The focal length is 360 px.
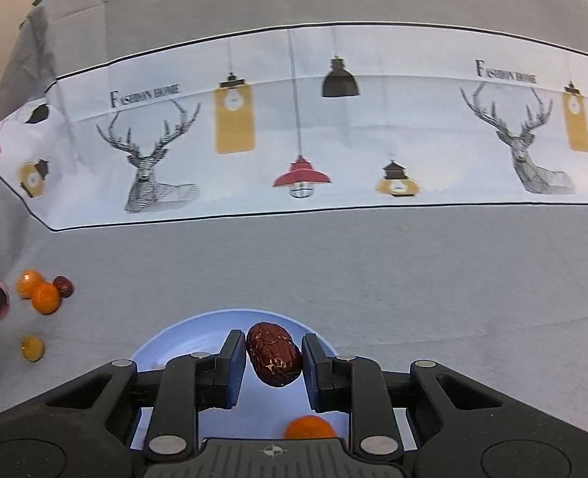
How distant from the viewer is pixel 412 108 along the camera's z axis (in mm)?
517

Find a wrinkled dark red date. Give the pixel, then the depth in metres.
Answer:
(274, 359), 0.128 metres

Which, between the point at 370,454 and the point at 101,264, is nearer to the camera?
the point at 370,454

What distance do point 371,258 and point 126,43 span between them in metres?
0.53

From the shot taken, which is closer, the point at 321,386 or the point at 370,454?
the point at 370,454

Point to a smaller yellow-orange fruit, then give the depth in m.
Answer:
(31, 347), 0.297 m

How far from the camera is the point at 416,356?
293mm

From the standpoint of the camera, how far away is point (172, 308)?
361 mm

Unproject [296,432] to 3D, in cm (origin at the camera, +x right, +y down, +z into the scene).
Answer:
(0.3, 13.3, 22.2)

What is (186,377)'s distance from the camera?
3.27 inches

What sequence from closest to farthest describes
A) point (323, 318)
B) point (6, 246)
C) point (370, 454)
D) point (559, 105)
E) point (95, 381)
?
point (370, 454) → point (95, 381) → point (323, 318) → point (6, 246) → point (559, 105)

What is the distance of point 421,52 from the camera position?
496mm

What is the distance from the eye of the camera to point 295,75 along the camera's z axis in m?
0.52

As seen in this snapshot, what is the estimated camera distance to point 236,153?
54.1 cm

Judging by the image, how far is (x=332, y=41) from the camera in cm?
50.2

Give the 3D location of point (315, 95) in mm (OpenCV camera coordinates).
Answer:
(35, -221, 525)

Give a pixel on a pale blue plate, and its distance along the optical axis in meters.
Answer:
(191, 333), 0.313 meters

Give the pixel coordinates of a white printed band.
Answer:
(325, 126)

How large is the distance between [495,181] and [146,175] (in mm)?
559

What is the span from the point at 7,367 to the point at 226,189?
0.39m

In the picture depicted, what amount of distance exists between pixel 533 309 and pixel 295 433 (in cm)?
27.4
